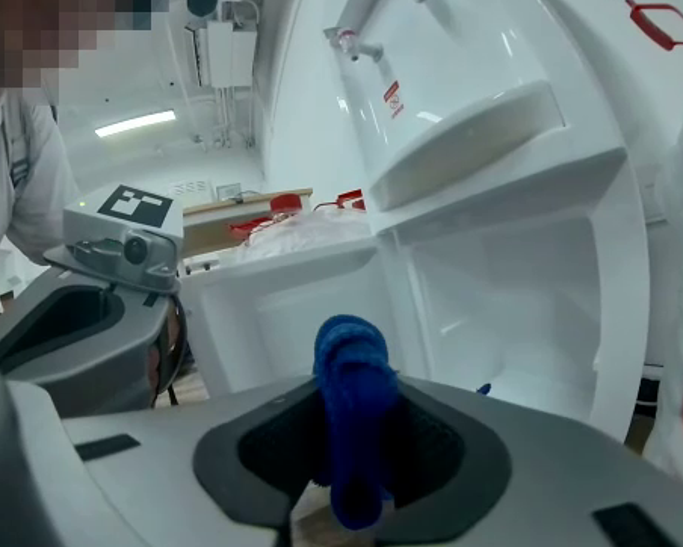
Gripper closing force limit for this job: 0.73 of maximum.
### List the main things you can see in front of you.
Gripper jaws, a blue fuzzy item, an open white fridge-like cabinet, another grey device, a ceiling light, a person

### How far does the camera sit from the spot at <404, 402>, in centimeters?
8.0

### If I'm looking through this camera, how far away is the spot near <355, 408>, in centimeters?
8.5

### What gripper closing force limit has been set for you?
0.73 of maximum

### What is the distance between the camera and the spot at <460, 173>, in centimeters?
11.6

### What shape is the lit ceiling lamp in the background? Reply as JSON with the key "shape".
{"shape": "long thin bar"}

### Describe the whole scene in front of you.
Your gripper is holding a fuzzy blue item in front of an open white cabinet that looks like a refrigerator. Another grey device with a black-and-white square marker is on the left, beside a person in light clothing. The room has white walls and a lit ceiling lamp.

